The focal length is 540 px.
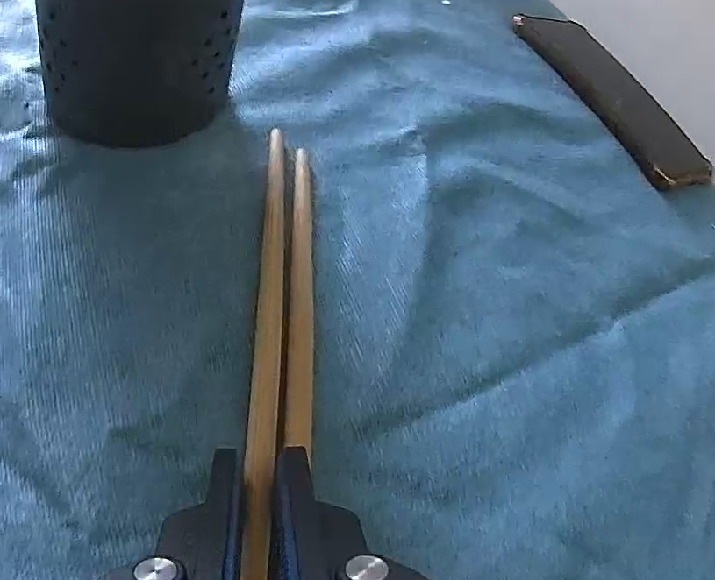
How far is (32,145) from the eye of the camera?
168mm

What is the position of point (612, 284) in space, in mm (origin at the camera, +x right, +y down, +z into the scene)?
(112, -4, 217)

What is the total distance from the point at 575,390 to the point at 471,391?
1.71 inches

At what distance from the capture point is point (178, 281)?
15.6 centimetres

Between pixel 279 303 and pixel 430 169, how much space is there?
9.8cm

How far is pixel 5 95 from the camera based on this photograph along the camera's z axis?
0.18 meters

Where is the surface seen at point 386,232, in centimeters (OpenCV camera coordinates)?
(1.0, -2.0, 19.1)

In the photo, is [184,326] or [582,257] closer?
[184,326]

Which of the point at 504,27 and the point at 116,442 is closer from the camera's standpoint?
the point at 116,442

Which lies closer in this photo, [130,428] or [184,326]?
[130,428]

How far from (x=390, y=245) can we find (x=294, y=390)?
0.226 feet

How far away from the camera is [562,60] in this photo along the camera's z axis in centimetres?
32.2

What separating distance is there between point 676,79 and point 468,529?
0.51 meters

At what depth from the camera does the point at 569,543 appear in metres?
0.14

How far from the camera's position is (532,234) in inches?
8.52

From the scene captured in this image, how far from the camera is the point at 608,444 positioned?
16.9 centimetres

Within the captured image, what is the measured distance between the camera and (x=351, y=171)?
0.670ft

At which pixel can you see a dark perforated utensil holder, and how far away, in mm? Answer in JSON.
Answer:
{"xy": [139, 22], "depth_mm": 139}
